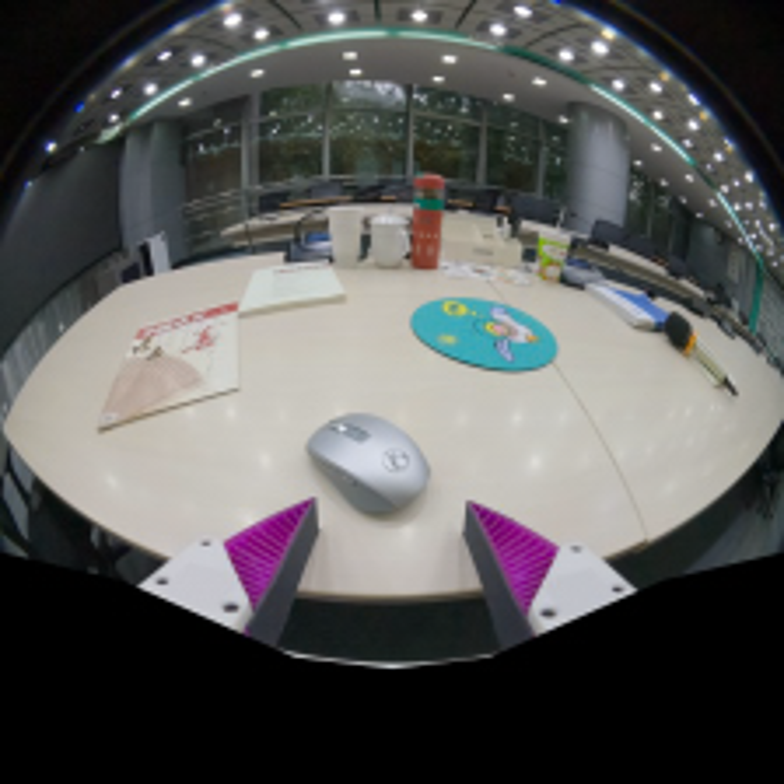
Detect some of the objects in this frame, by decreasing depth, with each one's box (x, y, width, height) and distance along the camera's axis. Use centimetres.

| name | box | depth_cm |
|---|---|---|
| white cup | [371, 214, 39, 56] | 60.5 |
| white cup | [329, 206, 35, 60] | 57.6 |
| red bottle | [410, 175, 34, 95] | 54.7 |
| white notebook | [238, 262, 108, 53] | 53.5 |
| round teal mouse pad | [410, 298, 146, 73] | 41.6 |
| magazine | [98, 301, 140, 129] | 34.1 |
| silver computer mouse | [308, 413, 122, 101] | 20.1 |

